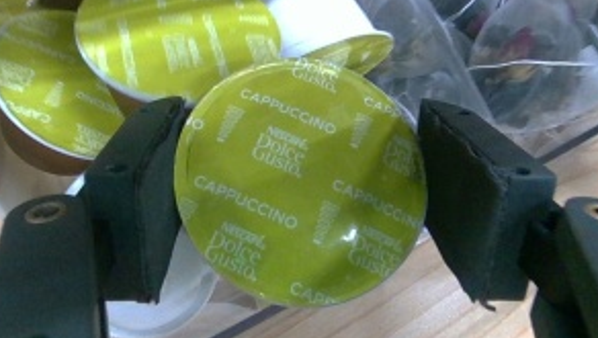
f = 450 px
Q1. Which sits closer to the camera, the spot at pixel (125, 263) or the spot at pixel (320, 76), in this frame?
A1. spot at pixel (125, 263)

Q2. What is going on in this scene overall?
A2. A gripper with two dark jaws is holding a Nescafé Dolce Gusto coffee capsule by its sides. Similar capsules lie behind it, next to some clear plastic packaging, and a light wood surface shows below.

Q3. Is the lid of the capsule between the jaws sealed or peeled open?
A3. The lid is sealed.

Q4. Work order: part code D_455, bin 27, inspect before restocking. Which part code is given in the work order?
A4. D_455

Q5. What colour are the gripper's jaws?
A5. The gripper's jaws are black or very dark.

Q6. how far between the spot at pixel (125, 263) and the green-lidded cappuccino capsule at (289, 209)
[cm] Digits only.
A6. 2.9

